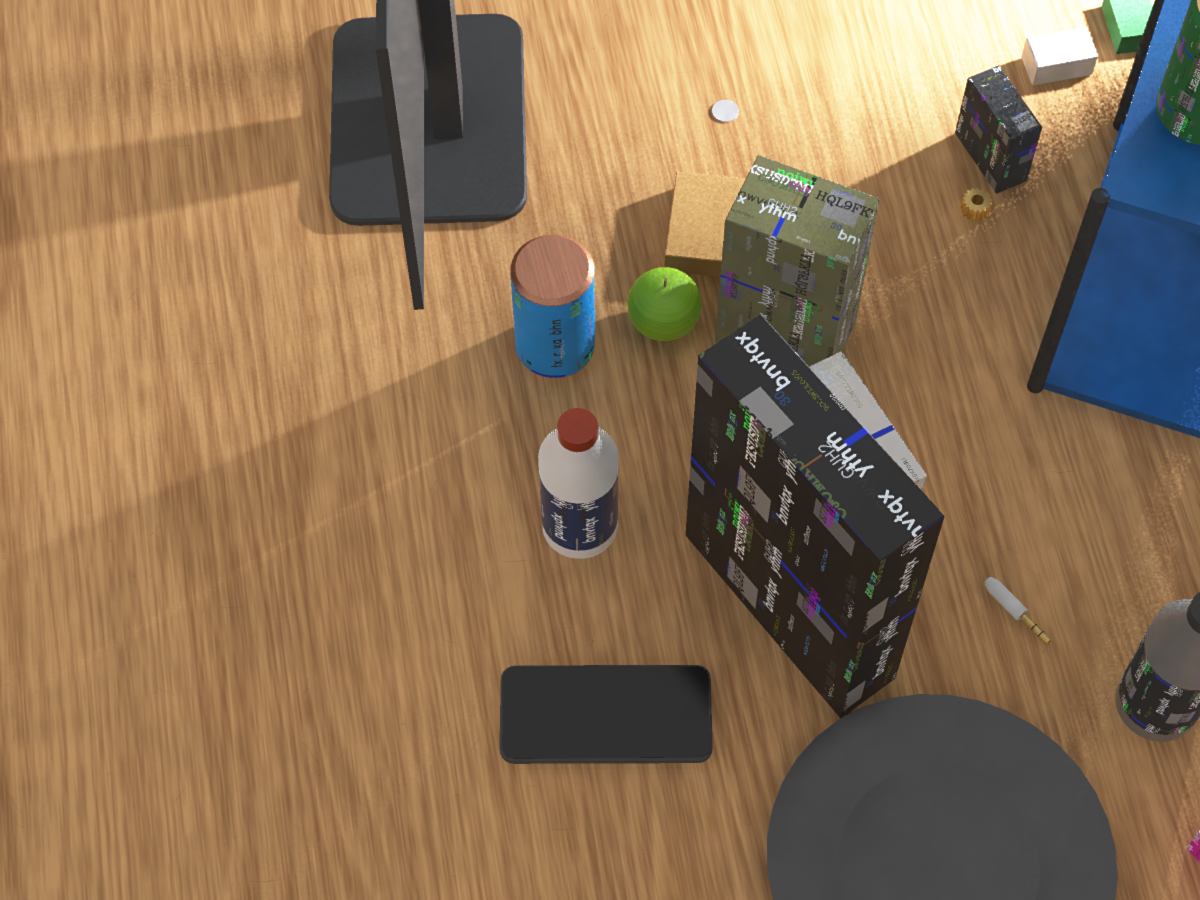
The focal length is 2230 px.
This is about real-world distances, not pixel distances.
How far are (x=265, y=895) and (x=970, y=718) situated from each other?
54.3 cm

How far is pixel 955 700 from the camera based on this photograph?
1.70 metres

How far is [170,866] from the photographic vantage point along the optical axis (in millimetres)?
1651

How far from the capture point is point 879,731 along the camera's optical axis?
1.69 meters

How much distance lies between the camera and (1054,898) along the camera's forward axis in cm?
163.0

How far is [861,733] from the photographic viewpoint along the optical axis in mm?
1685

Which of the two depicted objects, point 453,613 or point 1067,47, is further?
point 1067,47

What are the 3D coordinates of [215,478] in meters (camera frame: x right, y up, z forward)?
(-0.310, -0.023, 1.801)

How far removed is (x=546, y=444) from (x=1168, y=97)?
516mm

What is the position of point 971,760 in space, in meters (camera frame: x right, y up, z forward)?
(0.280, -0.234, 1.680)

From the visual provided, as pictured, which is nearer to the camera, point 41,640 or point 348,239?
point 41,640

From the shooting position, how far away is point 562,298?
68.41 inches

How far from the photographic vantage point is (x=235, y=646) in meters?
1.73

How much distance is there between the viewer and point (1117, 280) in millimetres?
1874

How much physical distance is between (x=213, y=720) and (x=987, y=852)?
1.938ft

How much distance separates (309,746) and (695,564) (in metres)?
0.33
